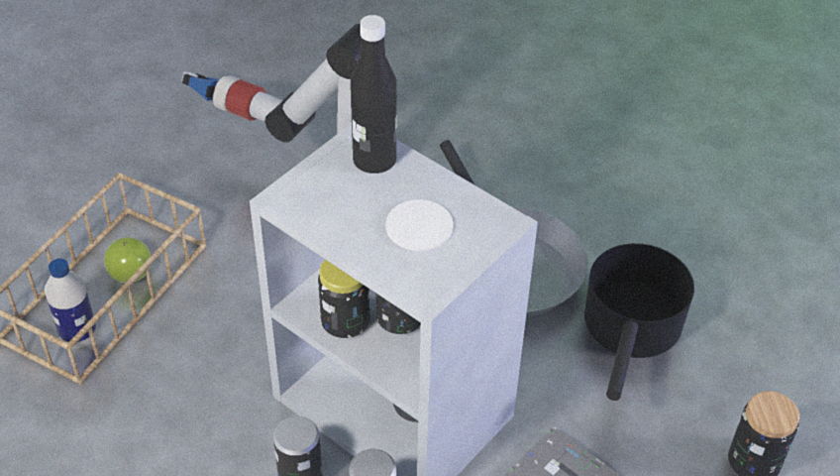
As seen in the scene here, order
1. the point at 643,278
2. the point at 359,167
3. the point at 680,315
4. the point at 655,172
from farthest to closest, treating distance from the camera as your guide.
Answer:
the point at 655,172 → the point at 643,278 → the point at 680,315 → the point at 359,167

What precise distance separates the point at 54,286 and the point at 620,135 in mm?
1094

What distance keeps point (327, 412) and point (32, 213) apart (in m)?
0.702

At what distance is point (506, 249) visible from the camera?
1.597m

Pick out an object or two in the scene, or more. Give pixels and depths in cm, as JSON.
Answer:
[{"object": "pot", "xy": [639, 297], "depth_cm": 212.0}, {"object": "coaster", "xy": [419, 225], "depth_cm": 161.8}]

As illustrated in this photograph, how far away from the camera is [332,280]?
1.688 meters

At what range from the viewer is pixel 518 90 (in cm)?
248.4

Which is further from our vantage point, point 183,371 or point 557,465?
point 183,371

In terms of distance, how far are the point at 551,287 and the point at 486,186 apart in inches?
10.41

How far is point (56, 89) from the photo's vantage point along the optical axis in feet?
8.086

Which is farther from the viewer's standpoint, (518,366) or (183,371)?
(183,371)

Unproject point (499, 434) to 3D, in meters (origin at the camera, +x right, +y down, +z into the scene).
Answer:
(0.124, 0.305, 1.932)

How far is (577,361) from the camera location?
2030 mm

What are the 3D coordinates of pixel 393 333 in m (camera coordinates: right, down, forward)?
(-0.037, 0.136, 1.772)

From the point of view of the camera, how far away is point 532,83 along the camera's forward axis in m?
2.499

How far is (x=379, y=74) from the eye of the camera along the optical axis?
157.4 cm

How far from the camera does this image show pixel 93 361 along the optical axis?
2.003 metres

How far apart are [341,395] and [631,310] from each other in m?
0.515
